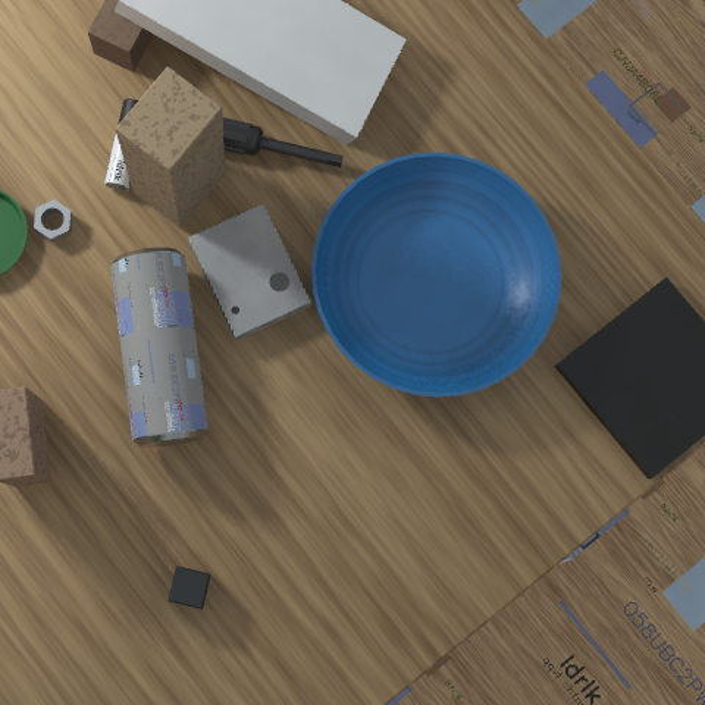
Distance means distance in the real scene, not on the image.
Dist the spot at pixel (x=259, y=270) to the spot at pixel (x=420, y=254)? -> ~11.9 cm
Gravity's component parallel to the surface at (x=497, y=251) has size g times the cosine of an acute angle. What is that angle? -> ~63 degrees
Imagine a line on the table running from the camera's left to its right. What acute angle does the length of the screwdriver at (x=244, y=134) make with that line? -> ~13 degrees
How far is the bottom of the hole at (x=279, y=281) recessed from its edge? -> ~1.0 cm
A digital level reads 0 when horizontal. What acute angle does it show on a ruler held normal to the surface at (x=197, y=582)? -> ~89 degrees
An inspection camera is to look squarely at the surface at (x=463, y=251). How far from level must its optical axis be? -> ~90 degrees
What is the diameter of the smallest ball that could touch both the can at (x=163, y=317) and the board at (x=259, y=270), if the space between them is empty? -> ~1.0 cm
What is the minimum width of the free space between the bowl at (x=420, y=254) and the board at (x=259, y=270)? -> ~1.2 cm
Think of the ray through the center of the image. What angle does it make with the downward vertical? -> ~10 degrees
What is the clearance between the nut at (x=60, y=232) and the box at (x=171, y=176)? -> ~4.7 cm
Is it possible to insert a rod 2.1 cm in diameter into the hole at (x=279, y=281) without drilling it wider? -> no
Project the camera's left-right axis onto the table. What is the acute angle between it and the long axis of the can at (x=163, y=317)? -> ~81 degrees
